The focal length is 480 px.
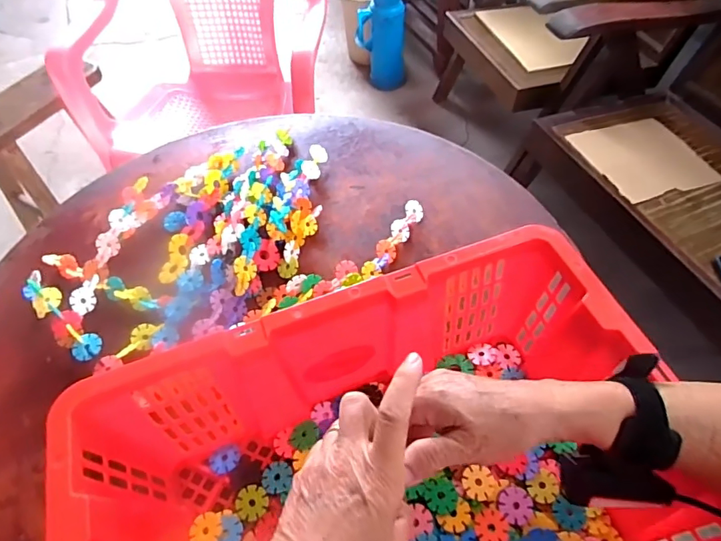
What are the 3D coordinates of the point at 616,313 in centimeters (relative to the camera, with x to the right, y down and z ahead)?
(22.8, 3.8, 42.1)

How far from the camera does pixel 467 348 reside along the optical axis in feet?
1.837

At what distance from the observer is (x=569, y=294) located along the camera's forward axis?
0.453 m

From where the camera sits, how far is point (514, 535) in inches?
17.31

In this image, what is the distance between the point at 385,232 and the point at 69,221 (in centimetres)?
46.0

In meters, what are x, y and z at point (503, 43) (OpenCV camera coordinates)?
(0.398, -0.628, 1.301)

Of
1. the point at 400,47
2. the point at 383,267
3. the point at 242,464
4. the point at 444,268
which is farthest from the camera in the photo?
the point at 400,47

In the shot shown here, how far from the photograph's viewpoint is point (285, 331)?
433 millimetres

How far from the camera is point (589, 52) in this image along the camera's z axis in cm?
105.2

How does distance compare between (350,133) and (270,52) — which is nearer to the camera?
(350,133)

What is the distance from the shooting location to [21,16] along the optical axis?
194.3cm

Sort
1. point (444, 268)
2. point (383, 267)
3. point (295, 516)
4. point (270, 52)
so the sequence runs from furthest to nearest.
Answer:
point (270, 52) → point (383, 267) → point (444, 268) → point (295, 516)

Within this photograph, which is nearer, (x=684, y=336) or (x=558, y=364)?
(x=558, y=364)

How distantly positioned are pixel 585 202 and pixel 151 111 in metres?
0.980

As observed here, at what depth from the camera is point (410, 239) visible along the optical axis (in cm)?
66.3

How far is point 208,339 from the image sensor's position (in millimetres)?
415

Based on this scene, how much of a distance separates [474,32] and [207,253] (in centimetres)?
104.7

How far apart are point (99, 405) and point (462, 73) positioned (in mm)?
1511

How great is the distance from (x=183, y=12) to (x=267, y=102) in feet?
0.890

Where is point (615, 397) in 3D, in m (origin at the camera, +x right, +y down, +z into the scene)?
(0.167, 0.082, 0.311)

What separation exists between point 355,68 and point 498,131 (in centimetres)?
56.5

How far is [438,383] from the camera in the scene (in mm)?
327

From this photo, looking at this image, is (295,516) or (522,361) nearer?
(295,516)
